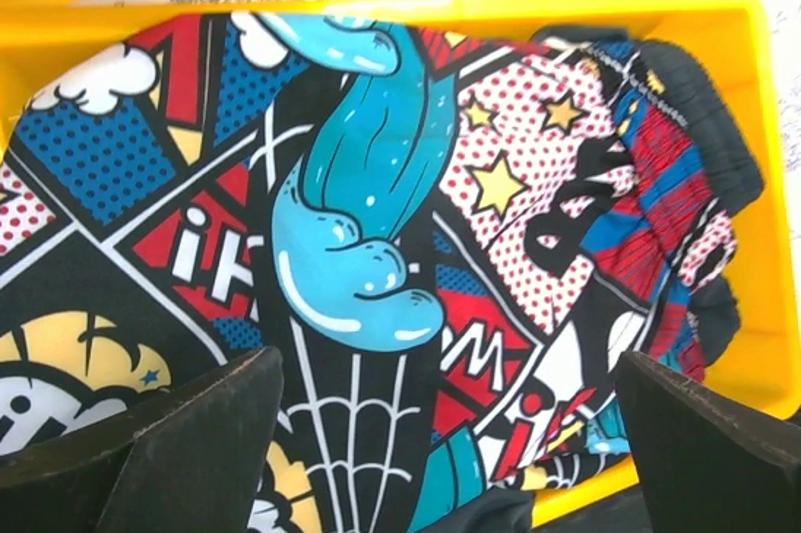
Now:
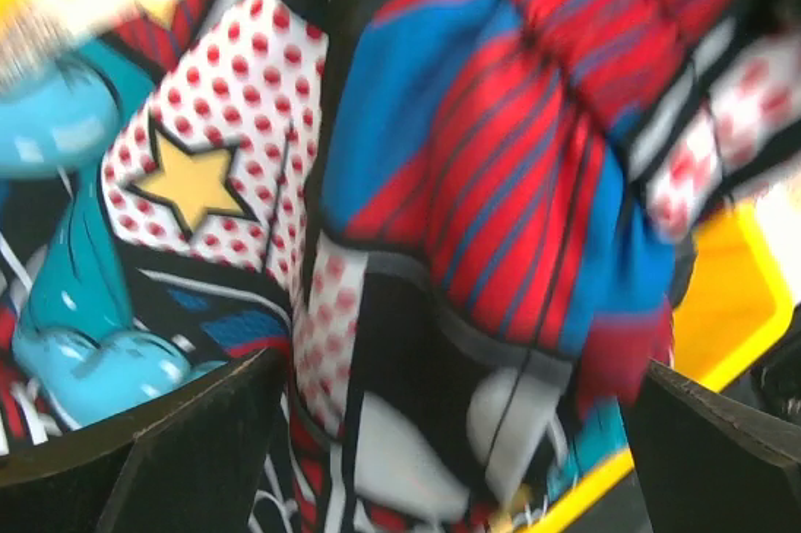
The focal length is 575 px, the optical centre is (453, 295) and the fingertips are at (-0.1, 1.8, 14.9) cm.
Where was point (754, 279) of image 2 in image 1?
[782, 363]
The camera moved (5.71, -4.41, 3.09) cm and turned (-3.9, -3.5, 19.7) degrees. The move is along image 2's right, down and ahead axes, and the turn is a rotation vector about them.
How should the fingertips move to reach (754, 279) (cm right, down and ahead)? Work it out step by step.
Same point in image 1: (782, 363)
Lens distortion: small
With the camera's turn undone = (782, 363) rotated by (3.9, 3.5, -19.7) degrees = (827, 201)
Parallax in y = 201 - 279 = -78 px
Pixels from centre = 201 - 295 = -94 px
Depth = (focal length * move down - pixels from centre * move ahead) / parallax = (575 * (-4.41) - (-94) * 3.09) / (-78) = (-2535.75 - (-290.46)) / (-78) = -2245.29 / (-78) = 28.8 cm
Right of the camera ~ 15.3 cm
Down from the camera ~ -0.8 cm
Offset = (right, down, depth) - fingertips = (15.3, -0.8, 28.8) - (-0.1, 1.8, 14.9) = (15.4, -2.6, 13.9) cm
Between the fingers? no
